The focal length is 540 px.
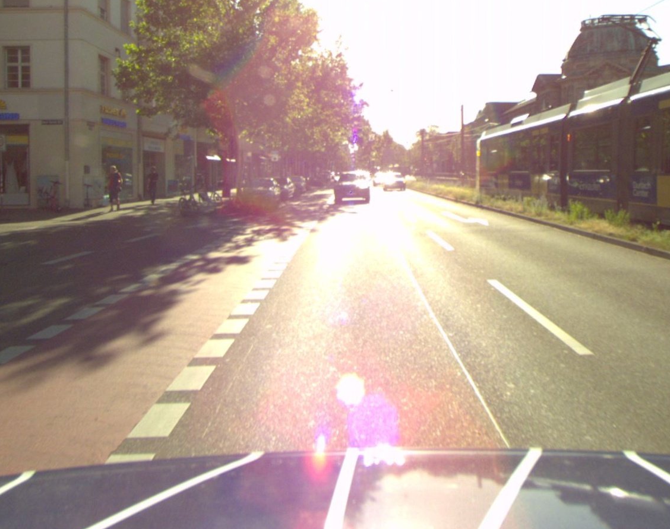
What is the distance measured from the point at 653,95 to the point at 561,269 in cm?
521

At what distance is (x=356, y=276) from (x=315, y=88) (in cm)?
2745

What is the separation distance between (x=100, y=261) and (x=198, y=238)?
3.44m

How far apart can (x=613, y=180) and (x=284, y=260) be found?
7884 mm

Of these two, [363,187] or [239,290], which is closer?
[239,290]

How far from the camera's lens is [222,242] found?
13355mm

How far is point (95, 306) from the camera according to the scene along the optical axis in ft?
24.6

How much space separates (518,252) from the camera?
10437 millimetres

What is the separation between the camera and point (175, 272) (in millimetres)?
9801

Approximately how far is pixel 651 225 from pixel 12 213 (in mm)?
22399

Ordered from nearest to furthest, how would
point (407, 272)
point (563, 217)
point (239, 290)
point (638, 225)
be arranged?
point (239, 290) < point (407, 272) < point (638, 225) < point (563, 217)

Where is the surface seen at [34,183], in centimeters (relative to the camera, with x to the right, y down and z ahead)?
(-1245, -349, 2274)

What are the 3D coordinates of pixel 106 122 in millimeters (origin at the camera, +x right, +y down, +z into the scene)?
(-10265, -6496, 24097)

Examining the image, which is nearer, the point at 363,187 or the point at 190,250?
the point at 190,250

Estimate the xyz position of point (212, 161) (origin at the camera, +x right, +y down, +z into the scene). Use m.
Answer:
(-9.48, -8.20, 41.91)

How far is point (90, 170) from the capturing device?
75.9 feet

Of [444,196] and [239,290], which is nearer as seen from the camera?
[239,290]

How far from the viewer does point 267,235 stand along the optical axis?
48.2 feet

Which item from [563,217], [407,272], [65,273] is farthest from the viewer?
[563,217]

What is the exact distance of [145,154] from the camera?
28.7 meters

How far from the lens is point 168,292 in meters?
8.14

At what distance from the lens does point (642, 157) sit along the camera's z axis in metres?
10.9

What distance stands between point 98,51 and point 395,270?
20461mm
